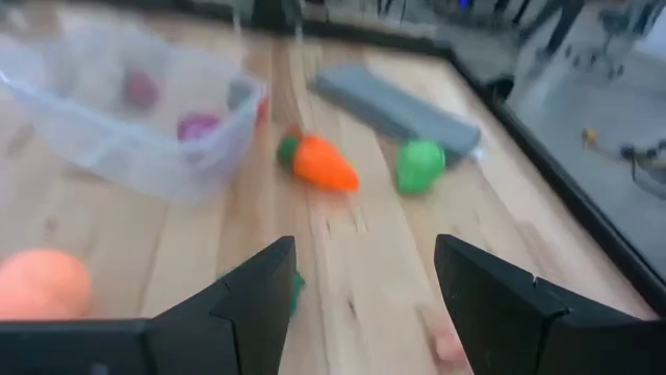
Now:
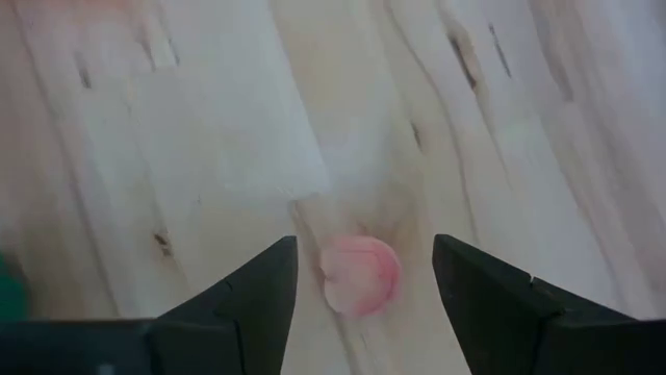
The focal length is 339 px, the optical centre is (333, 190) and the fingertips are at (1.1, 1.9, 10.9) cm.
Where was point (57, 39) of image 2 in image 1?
[320, 213]
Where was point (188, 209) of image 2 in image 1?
[367, 301]
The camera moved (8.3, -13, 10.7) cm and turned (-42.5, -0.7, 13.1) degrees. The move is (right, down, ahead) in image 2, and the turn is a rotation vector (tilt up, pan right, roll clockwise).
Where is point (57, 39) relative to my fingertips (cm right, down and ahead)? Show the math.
Same point in image 1: (320, 213)
Lens distortion: small
Without the rotation = (320, 213) rotated by (42.5, 0.7, -13.1) degrees = (293, -75)
Disparity in x = 293 − 57 = 236 px
Pixels from centre = 293 − 333 = -40 px
Depth = (focal length × move right − pixels from centre × move ahead) / disparity = (339 × 8.3 − (-40) × 10.7) / 236 = (2813.7 − (-428)) / 236 = 3241.7 / 236 = 13.7 cm
Right of the camera ≈ -11.3 cm
Down from the camera ≈ -6.2 cm
From the fingertips = (right, down, depth) − fingertips = (-11.3, -6.2, 13.7) − (1.1, 1.9, 10.9) = (-12.4, -8.1, 2.8) cm
Between the fingers? no
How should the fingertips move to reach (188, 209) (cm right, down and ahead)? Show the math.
Same point in image 1: (367, 301)
Lens distortion: small
Without the rotation = (367, 301) rotated by (42.5, 0.7, -13.1) degrees = (368, 26)
Disparity in y = 26 − 209 = -183 px
Pixels from centre = 26 − 190 = -164 px
Depth = (focal length × move down − pixels from centre × move ahead) / disparity = (339 × (-13) − (-164) × 10.7) / (-183) = (-4407 − (-1754.8)) / (-183) = -2652.2 / (-183) = 14.5 cm
Right of the camera = (x − centre x) × depth / focal length = (188 − 333) × 14.5 / 339 = -6.2 cm
Down from the camera = (y − centre y) × depth / focal length = (209 − 190) × 14.5 / 339 = 0.8 cm
From the fingertips = (right, down, depth) − fingertips = (-6.2, 0.8, 14.5) − (1.1, 1.9, 10.9) = (-7.3, -1.1, 3.6) cm
Between the fingers? no
